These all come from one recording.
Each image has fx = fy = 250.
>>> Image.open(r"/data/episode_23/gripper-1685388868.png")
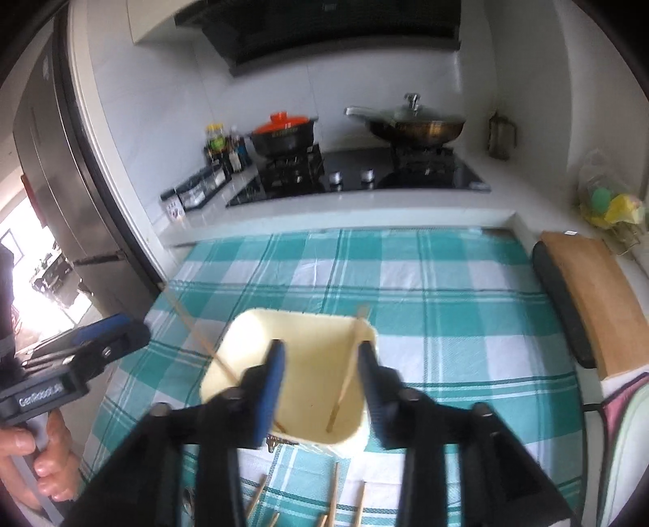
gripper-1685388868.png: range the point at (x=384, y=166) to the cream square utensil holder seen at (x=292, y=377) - 669 millimeters.
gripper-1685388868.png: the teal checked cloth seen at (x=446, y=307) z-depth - 370 millimeters.
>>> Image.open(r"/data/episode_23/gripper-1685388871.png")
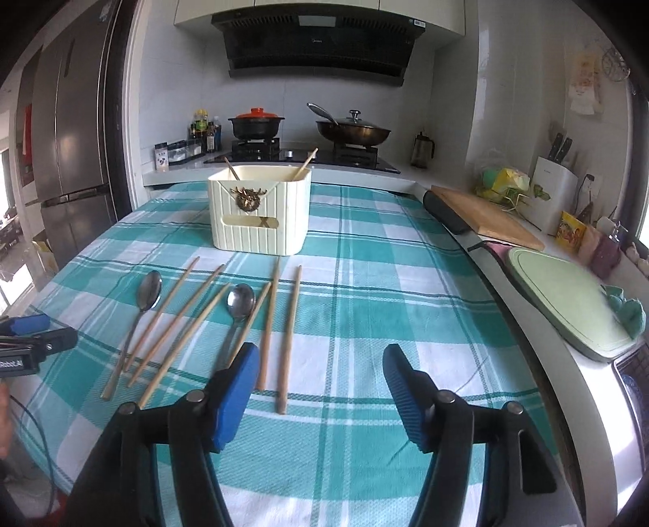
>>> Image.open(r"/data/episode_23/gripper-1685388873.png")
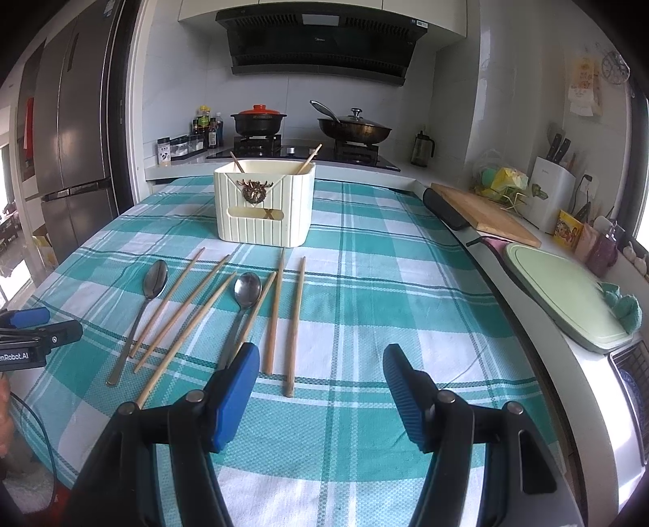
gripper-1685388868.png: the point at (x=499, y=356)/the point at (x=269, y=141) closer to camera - The point at (x=499, y=356).
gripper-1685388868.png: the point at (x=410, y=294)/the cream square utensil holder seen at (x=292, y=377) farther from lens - The point at (x=410, y=294).
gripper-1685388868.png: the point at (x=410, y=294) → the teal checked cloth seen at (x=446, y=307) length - 69 millimeters.
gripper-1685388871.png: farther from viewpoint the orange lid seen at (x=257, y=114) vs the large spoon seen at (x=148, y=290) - The orange lid.
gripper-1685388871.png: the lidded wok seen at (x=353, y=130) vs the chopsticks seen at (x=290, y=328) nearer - The chopsticks.
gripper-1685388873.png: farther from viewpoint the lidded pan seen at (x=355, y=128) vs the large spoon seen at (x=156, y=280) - The lidded pan.
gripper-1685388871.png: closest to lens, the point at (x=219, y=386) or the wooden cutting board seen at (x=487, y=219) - The point at (x=219, y=386).
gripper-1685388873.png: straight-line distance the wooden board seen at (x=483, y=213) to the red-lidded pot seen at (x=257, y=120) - 904 millimeters.
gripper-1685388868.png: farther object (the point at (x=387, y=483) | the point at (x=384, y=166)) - The point at (x=384, y=166).
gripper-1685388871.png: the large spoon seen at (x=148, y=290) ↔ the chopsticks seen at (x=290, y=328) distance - 206 millimeters.
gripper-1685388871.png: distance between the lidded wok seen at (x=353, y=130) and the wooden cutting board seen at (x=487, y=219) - 628 millimeters.
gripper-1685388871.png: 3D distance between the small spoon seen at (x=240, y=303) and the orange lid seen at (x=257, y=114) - 938 millimeters.
